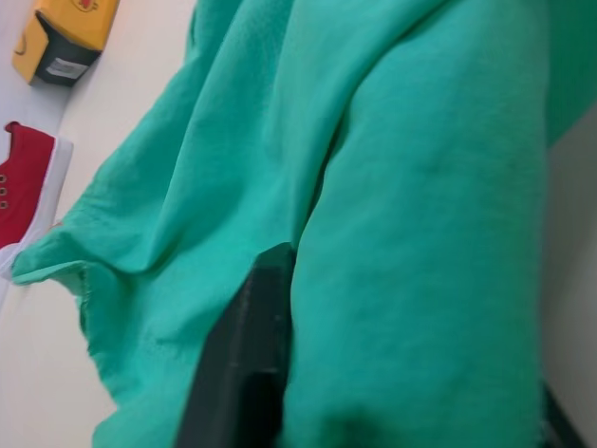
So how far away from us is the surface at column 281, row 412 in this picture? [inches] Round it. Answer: 2
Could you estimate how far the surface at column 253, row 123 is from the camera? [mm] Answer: 118
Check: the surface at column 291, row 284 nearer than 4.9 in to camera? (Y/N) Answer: Y
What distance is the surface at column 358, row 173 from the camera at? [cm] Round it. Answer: 6
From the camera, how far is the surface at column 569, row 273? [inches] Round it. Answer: 3
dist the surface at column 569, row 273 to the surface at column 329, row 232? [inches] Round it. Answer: 2
